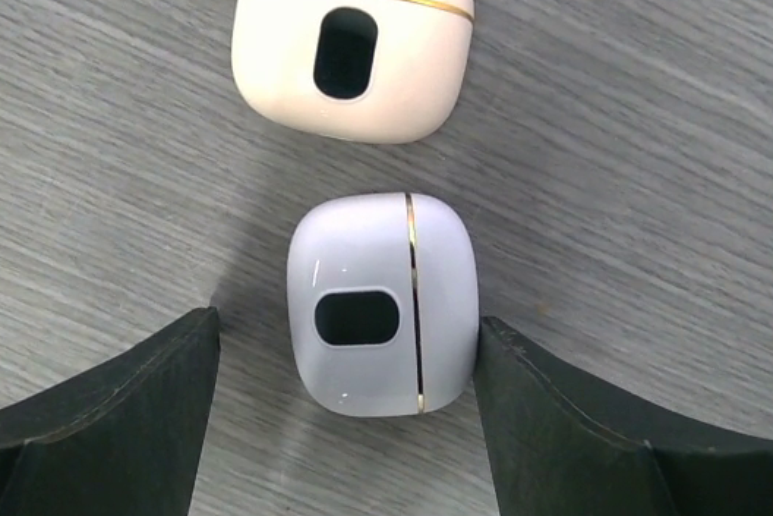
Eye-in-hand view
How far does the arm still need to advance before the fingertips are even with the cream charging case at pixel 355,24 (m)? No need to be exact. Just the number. 0.03
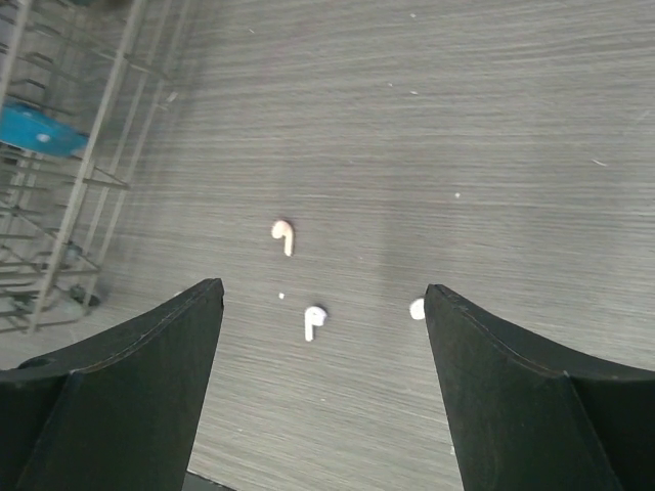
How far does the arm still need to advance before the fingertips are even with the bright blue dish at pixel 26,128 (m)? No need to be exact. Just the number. 0.17
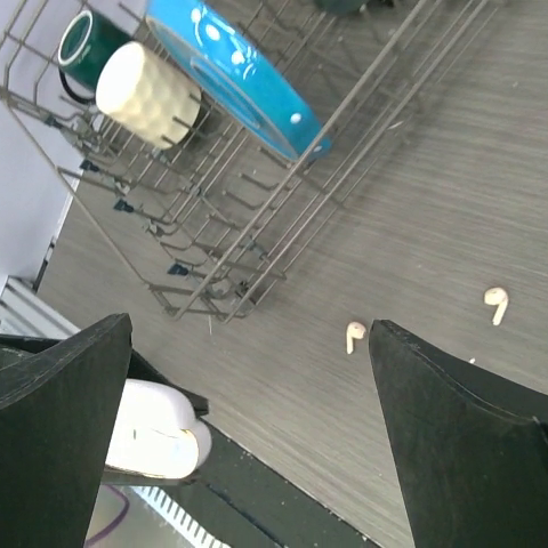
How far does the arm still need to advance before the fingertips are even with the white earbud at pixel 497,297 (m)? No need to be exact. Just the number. 0.15
